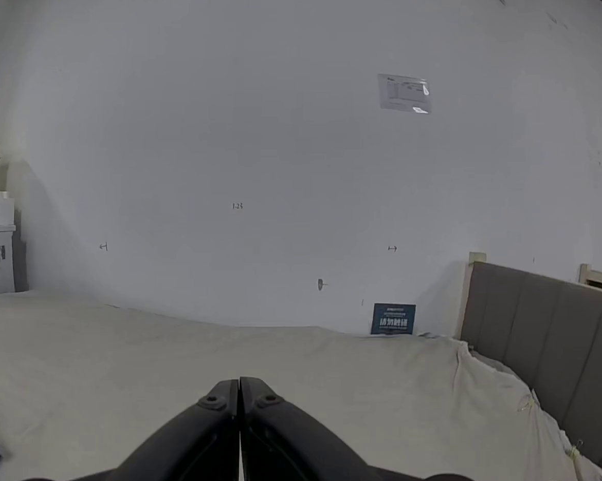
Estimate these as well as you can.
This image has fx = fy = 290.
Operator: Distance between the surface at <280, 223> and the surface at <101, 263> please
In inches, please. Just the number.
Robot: 33.8
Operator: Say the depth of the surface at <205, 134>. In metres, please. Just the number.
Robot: 1.101
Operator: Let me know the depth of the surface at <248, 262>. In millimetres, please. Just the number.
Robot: 1117
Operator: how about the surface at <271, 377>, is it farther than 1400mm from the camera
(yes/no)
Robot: no
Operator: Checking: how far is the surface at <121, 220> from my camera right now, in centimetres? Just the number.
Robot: 111.8
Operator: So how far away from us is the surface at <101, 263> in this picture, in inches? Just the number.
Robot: 44.3
